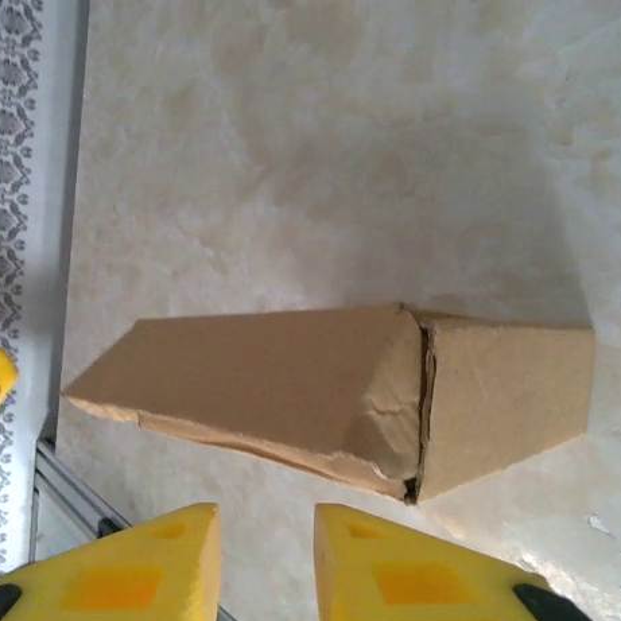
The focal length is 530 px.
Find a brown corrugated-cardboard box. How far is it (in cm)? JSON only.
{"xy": [391, 400], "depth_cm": 13.6}
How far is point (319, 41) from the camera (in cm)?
36.9
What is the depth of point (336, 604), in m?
0.07
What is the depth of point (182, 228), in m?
0.49
